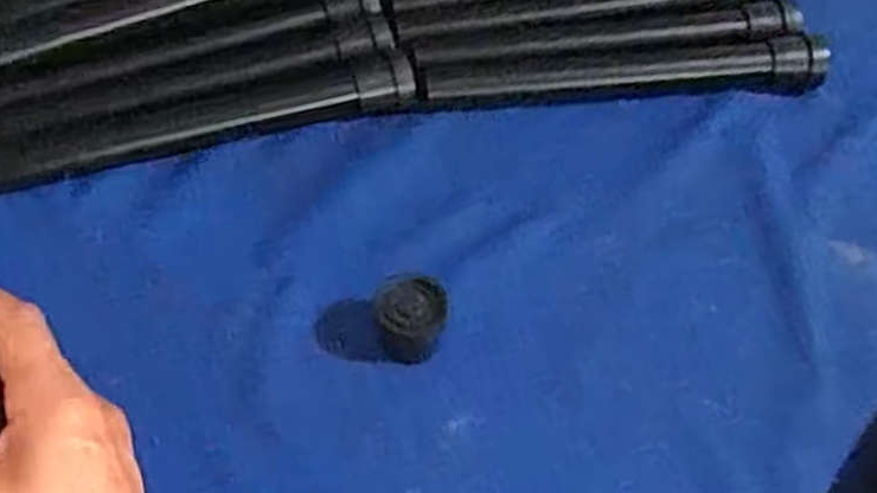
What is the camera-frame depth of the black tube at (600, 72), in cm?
57.0
